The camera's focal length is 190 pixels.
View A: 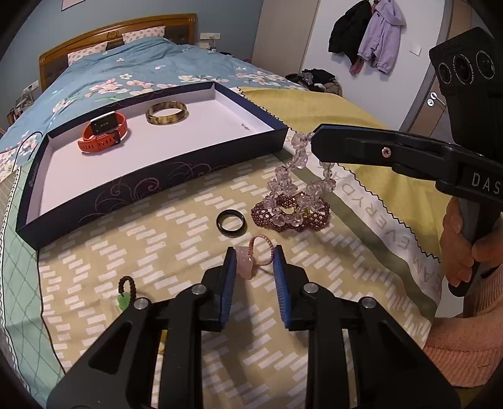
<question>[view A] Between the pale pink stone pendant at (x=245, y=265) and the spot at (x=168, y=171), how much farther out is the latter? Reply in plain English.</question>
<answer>Around 2.1 centimetres deeper.</answer>
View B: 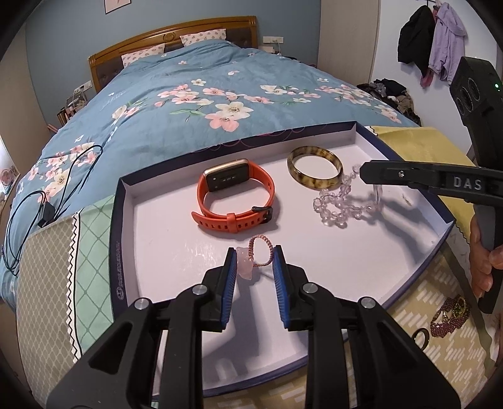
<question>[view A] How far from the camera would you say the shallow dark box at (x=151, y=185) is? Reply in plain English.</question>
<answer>Estimated at 14.3 centimetres.</answer>
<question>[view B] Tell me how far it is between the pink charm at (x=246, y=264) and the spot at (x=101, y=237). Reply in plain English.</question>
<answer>Straight line: 14.9 centimetres.</answer>
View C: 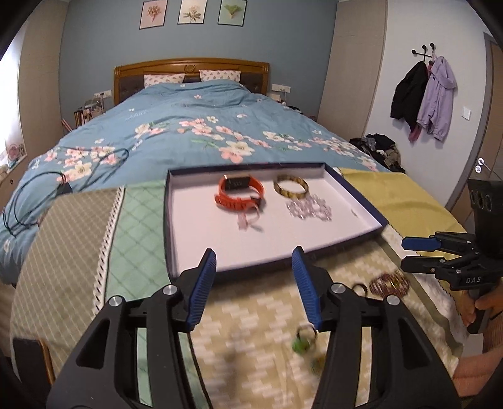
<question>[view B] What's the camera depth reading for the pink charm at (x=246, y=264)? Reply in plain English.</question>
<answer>It's about 13.2 centimetres away.</answer>
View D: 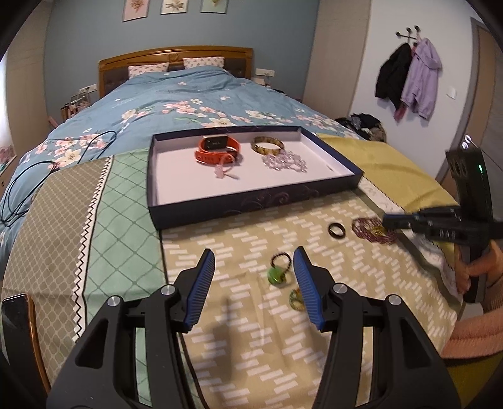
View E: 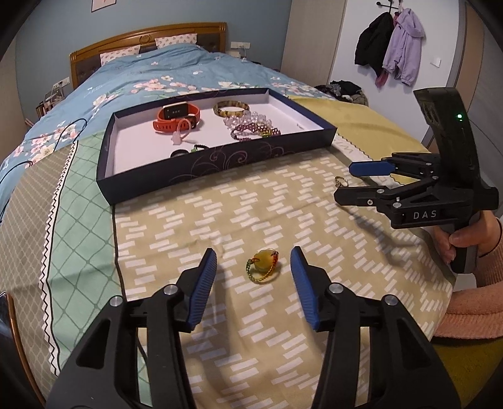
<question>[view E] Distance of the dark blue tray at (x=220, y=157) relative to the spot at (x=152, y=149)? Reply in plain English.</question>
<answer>It comes to 10.0 centimetres.</answer>
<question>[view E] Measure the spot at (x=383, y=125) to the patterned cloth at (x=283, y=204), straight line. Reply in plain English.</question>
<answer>approx 42.4 centimetres</answer>
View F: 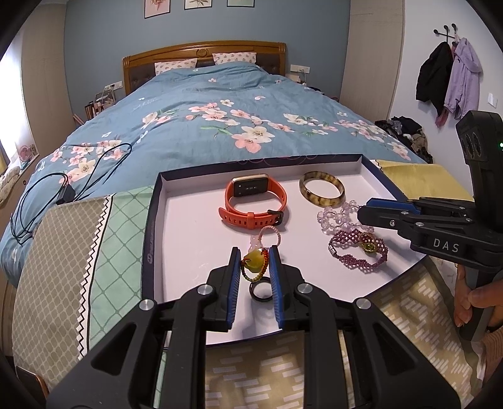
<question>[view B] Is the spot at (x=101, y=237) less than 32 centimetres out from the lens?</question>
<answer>Yes</answer>
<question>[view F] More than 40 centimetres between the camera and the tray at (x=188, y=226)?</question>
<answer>No</answer>
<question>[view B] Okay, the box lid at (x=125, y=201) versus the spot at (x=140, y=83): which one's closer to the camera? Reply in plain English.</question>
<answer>The box lid at (x=125, y=201) is nearer the lens.</answer>
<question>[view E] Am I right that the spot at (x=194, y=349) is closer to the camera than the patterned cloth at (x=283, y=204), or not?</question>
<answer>Yes</answer>
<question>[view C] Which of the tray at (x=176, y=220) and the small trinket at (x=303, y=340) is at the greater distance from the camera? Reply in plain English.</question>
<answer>The tray lies farther out.</answer>
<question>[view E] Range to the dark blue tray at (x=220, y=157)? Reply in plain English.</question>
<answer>Maybe 18.2 centimetres.</answer>
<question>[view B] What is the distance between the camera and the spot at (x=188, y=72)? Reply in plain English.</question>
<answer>81.2 centimetres or so.</answer>
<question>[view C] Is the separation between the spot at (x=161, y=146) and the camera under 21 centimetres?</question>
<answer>No</answer>
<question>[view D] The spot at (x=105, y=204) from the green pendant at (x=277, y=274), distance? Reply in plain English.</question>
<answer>The distance is about 21.3 centimetres.</answer>
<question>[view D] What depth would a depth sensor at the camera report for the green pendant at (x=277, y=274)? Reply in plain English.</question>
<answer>15.2 centimetres, roughly.</answer>
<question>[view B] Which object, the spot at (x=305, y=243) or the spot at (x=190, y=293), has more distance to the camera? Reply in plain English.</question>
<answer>The spot at (x=305, y=243) is more distant.</answer>
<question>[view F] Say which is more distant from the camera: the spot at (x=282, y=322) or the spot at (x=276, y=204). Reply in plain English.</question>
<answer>The spot at (x=276, y=204) is farther.</answer>
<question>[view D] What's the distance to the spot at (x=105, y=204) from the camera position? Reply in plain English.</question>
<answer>Somewhere near 18.7 centimetres.</answer>
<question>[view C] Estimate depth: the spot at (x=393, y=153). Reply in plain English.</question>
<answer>I'd estimate 137.3 centimetres.</answer>
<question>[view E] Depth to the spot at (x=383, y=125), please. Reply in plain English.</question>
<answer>It's 39.0 centimetres away.</answer>
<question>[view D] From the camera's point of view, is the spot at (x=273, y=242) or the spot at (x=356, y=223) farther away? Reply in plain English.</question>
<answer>Probably the spot at (x=356, y=223).</answer>
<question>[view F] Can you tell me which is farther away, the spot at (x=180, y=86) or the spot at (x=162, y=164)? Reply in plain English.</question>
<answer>The spot at (x=180, y=86) is more distant.</answer>
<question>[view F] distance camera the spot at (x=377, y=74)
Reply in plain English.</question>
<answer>Depth: 142.2 centimetres.</answer>
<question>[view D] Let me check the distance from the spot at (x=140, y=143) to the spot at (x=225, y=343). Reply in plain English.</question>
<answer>Approximately 48.7 centimetres.</answer>
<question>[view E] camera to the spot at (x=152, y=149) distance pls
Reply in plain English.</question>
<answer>21.1 centimetres.</answer>
